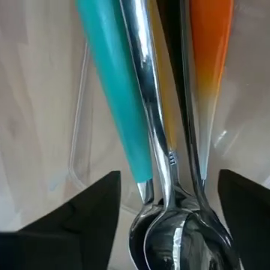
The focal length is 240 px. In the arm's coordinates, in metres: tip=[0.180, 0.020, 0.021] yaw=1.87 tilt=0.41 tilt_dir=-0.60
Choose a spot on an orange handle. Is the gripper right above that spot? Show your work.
Orange handle: at (209, 53)
Spot straight below the gripper: (170, 179)
Gap right in the image: about 0.009 m
Gap up in the image: about 0.052 m
Image right, in the arm's axes = (cos(yaw), sin(yaw)) = (cos(1.87), sin(1.87)) = (-0.295, 0.956)
Image up, in the arm's axes = (-sin(yaw), cos(yaw)) = (-0.956, -0.295)
Move = gap right * image right + gap up * image up = 0.009 * (-0.295, 0.956) + 0.052 * (-0.956, -0.295) = (-0.052, -0.007) m
Target = tip + move = (0.180, 0.020) + (-0.052, -0.007) = (0.128, 0.013) m
Distance to move = sqrt((-0.052)^2 + (-0.007)^2) = 0.052 m
Lined up (within 0.02 m)? 0.052 >= 0.02, so no
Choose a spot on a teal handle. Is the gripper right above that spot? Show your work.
Teal handle: at (117, 90)
Spot straight below the gripper: (170, 179)
Gap right in the image: about -0.021 m
Gap up in the image: about 0.042 m
Image right, in the arm's axes = (cos(yaw), sin(yaw)) = (cos(1.87), sin(1.87)) = (-0.295, 0.956)
Image up, in the arm's axes = (-sin(yaw), cos(yaw)) = (-0.956, -0.295)
Move = gap right * image right + gap up * image up = -0.021 * (-0.295, 0.956) + 0.042 * (-0.956, -0.295) = (-0.034, -0.032) m
Target = tip + move = (0.180, 0.020) + (-0.034, -0.032) = (0.146, -0.012) m
Distance to move = sqrt((-0.034)^2 + (-0.032)^2) = 0.047 m
Lined up (within 0.02 m)? 0.047 >= 0.02, so no
